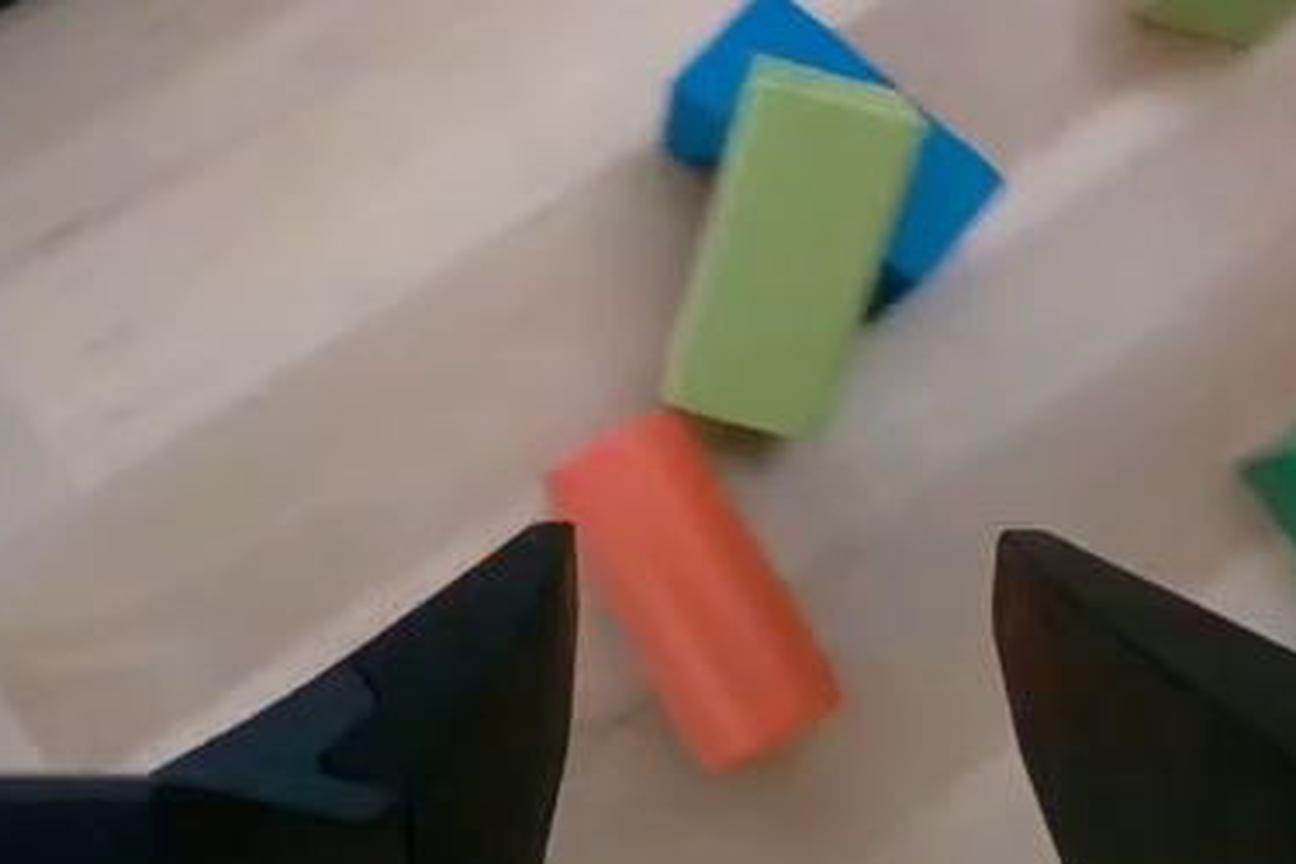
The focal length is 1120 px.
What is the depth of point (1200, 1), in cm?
24.0
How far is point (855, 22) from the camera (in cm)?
24.7
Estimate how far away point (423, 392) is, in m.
0.224
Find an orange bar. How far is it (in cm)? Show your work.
Pixel: (682, 575)
Edge pixels: (605, 440), (782, 745)
Size in the image = sqrt((782 - 605)**2 + (745 - 440)**2) = 353 px
Real size ~ 6.0 cm
Distance from the camera = focal length * real size / size in the image = 1120 * 6.0 / 353 = 19.0 cm
